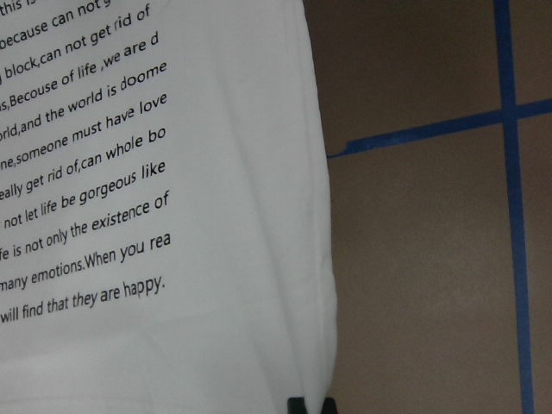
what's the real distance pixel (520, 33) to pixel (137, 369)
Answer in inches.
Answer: 12.8
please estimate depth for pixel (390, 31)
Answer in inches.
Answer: 11.2
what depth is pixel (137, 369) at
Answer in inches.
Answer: 8.6
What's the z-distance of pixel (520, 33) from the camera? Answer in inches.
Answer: 10.8
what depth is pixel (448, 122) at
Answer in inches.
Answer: 11.5
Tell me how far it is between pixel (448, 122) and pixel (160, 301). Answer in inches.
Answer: 9.2
